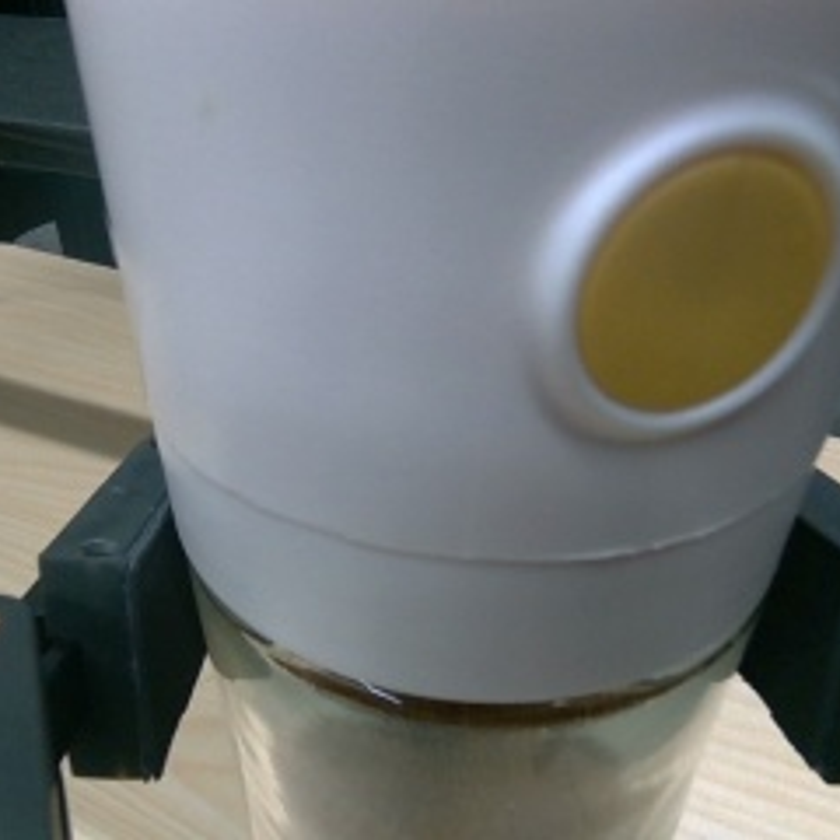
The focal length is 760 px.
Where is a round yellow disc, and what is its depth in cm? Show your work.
Pixel: (708, 278)
Opposite edges: (597, 384), (815, 166)
Size in the image = sqrt((815 - 597)^2 + (384 - 166)^2) = 308 px
Physical size: about 1.8 cm
Distance = focal length * physical size / size in the image = 760 * 1.8 / 308 = 4.4 cm
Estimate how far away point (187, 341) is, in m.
0.06
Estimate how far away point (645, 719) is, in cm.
6.9
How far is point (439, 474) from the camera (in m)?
0.05
